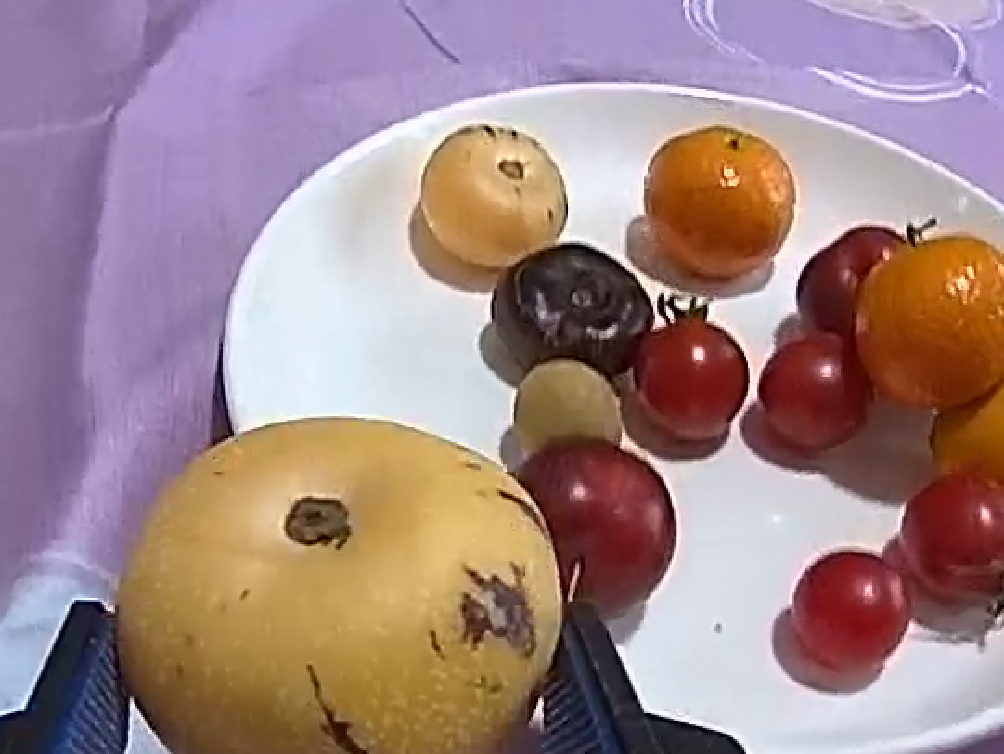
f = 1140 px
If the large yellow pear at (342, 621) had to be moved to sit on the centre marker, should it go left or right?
Right

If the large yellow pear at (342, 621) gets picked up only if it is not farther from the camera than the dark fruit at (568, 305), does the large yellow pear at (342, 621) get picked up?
Yes

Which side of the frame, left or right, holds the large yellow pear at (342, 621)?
Left

